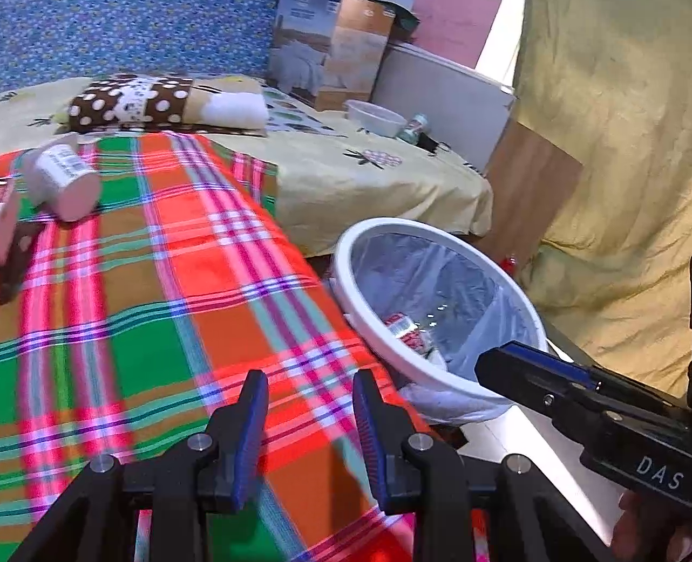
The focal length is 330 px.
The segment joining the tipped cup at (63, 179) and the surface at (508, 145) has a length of 1.17 m.
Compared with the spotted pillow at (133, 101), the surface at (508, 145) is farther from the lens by 0.44 m.
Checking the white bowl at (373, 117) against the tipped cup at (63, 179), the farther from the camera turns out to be the white bowl.
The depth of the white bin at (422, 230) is 0.41 m.
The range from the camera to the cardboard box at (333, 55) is 1.02 m.
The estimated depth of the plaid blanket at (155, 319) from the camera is 0.18 m.
